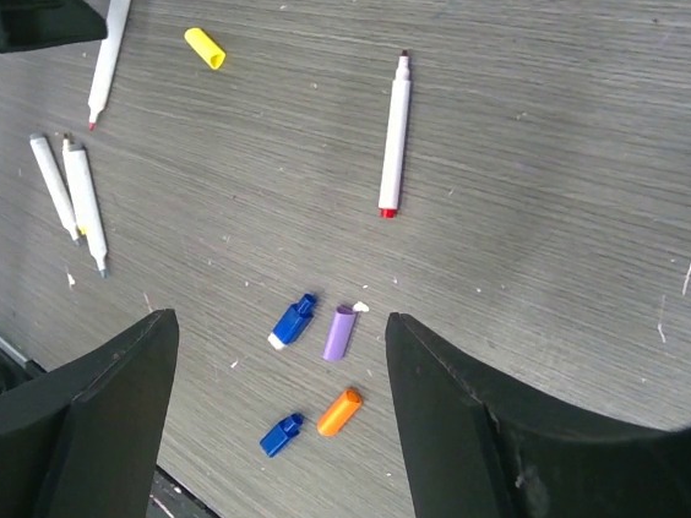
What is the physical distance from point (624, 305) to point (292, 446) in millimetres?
206

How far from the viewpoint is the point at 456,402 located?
0.297ft

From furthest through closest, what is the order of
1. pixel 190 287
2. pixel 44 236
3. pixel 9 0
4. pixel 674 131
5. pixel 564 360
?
pixel 44 236 → pixel 190 287 → pixel 9 0 → pixel 564 360 → pixel 674 131

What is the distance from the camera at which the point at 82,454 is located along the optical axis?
79mm

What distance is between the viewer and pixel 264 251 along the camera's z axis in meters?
0.34

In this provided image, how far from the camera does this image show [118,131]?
0.39m

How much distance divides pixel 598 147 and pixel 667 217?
40mm

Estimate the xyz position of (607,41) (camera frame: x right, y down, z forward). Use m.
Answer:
(0.111, -0.094, 0.239)

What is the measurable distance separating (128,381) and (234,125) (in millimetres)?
262

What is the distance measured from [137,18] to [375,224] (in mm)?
242

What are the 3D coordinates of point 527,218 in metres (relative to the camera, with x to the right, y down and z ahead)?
(0.085, -0.019, 0.260)

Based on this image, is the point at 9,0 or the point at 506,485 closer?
the point at 506,485

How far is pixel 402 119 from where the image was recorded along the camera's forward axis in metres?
0.28

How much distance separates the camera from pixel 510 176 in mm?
262

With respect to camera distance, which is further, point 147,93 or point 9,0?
point 147,93

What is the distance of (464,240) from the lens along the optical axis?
10.79 inches

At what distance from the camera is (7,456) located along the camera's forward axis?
57mm

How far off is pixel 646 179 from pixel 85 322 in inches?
16.11

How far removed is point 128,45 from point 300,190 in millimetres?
190

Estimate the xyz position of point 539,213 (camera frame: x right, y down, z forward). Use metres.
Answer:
(0.089, -0.021, 0.257)

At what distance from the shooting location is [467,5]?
26.4cm

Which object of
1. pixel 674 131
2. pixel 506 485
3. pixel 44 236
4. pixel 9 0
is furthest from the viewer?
pixel 44 236

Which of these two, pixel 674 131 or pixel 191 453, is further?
pixel 191 453
